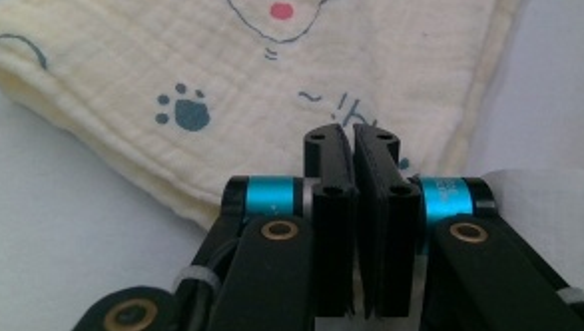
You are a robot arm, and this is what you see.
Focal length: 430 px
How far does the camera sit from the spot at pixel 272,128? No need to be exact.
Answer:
13 centimeters.
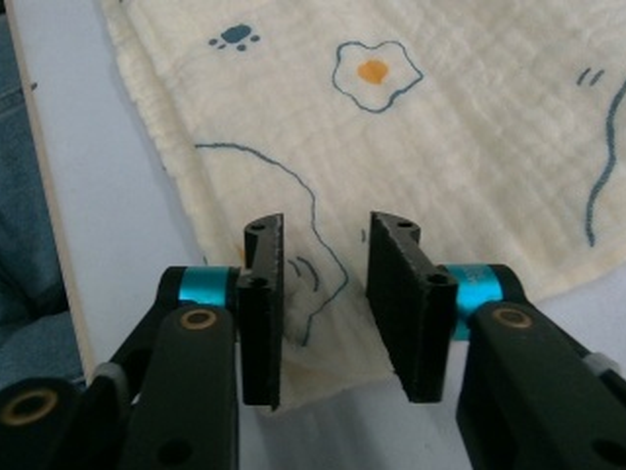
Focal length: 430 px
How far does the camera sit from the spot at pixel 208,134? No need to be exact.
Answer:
13 centimeters.
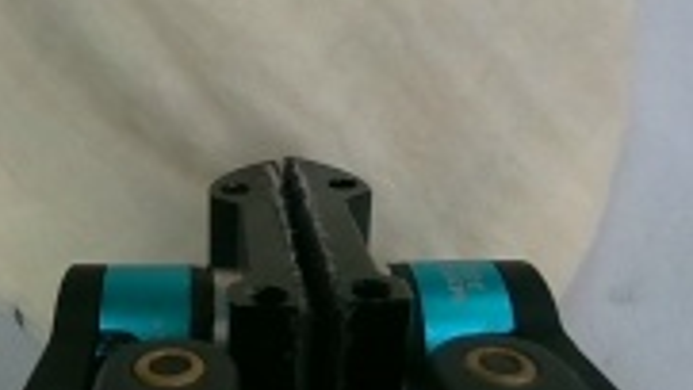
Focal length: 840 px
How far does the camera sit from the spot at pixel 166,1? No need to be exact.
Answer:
11 centimeters.
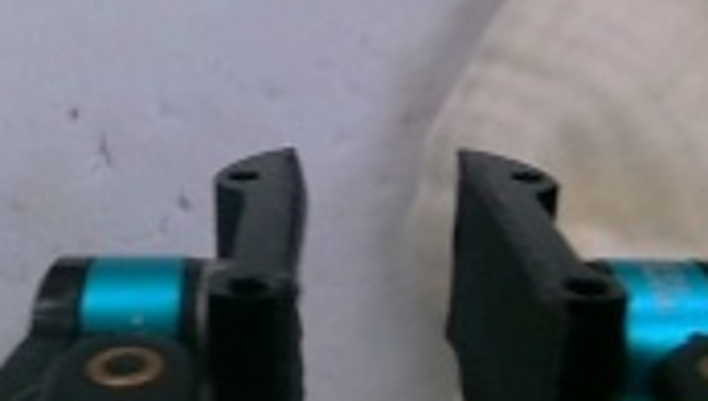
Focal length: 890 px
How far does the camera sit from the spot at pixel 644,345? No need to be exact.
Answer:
8 centimeters.
